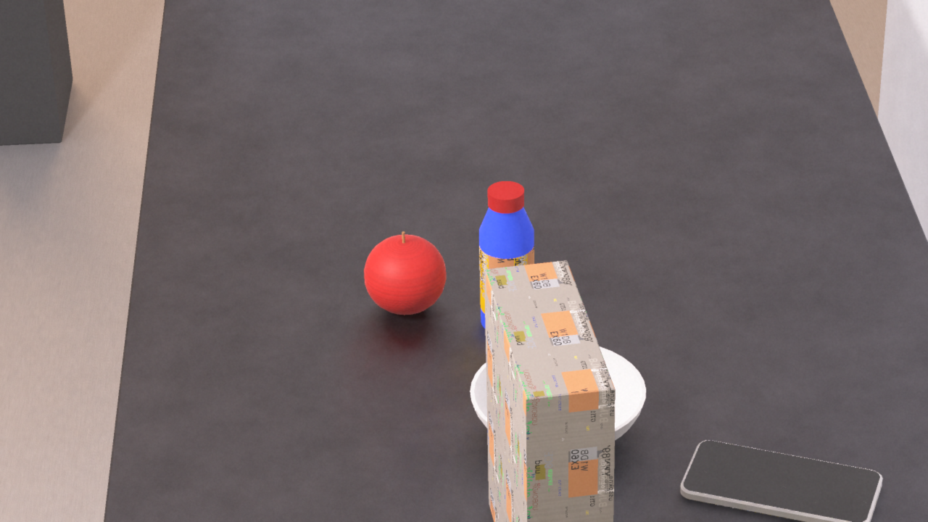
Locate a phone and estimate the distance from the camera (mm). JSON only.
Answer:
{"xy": [780, 484], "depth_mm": 1817}

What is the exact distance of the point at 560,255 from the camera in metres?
2.111

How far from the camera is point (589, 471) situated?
1.611 meters

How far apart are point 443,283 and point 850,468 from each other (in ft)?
1.286

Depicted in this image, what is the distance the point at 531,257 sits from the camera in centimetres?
198.0

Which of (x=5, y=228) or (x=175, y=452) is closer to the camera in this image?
(x=175, y=452)

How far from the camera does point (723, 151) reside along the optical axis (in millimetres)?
2259

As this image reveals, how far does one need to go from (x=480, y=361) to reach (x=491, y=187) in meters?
0.144

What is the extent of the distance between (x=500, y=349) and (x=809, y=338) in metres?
0.423

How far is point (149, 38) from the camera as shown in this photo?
12.663ft

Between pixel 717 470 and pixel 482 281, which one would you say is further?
pixel 482 281

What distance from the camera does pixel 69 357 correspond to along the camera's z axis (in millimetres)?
3107

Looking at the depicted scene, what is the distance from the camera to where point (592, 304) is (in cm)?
204.4

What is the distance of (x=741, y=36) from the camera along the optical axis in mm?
2455

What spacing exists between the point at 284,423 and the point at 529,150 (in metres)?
0.474

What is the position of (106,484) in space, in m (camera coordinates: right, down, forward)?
(-0.429, 0.269, 2.878)

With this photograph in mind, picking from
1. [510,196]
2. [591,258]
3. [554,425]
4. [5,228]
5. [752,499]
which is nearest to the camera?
[554,425]

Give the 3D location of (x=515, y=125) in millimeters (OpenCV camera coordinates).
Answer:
(49, -131, 2310)
